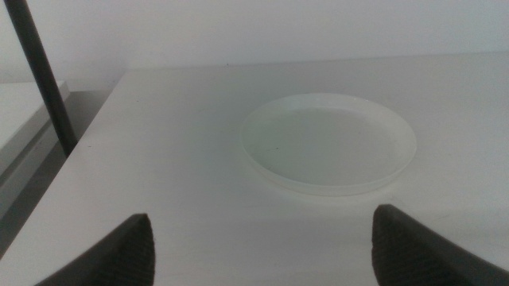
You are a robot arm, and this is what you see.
The lateral move that lines the hand up with the dark pole is 241 mm to the left.
The lateral move that lines the hand up with the white bowl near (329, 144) is 81 mm to the right.
For the arm to point straight at the dark pole, its up/down shift in the gripper's own frame is 10 mm up.
The approach depth from the fingertips to the dark pole is about 300 mm.
